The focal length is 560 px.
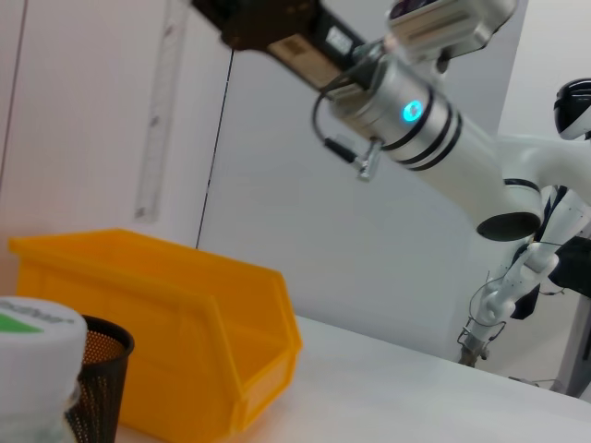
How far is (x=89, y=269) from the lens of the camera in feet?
1.381

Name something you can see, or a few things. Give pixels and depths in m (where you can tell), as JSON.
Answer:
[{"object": "bottle cap", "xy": [32, 327], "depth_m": 0.131}, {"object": "trash can", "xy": [186, 315], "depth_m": 0.401}, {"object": "pen holder", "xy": [102, 370], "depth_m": 0.296}, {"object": "clear ruler", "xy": [155, 129]}]

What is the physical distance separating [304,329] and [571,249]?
4.440ft

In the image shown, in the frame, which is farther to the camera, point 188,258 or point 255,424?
point 188,258

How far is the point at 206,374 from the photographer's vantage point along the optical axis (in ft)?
1.315

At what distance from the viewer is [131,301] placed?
0.414 m

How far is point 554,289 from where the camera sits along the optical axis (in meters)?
2.176

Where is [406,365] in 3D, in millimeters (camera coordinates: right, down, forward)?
(145, 177, 702)

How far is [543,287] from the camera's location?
7.198 feet

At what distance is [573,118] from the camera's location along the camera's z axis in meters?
1.876

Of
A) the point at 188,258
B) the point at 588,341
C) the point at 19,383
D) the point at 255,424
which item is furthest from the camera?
the point at 588,341

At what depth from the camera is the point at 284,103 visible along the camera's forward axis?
848mm

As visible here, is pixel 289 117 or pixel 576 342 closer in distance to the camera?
pixel 289 117

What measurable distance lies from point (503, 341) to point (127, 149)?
2.404 meters

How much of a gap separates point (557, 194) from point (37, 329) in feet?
6.602

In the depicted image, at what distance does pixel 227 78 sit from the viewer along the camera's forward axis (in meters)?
0.869

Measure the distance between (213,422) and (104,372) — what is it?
13.1 cm

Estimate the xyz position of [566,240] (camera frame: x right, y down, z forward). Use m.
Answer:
(0.847, 0.050, 1.738)
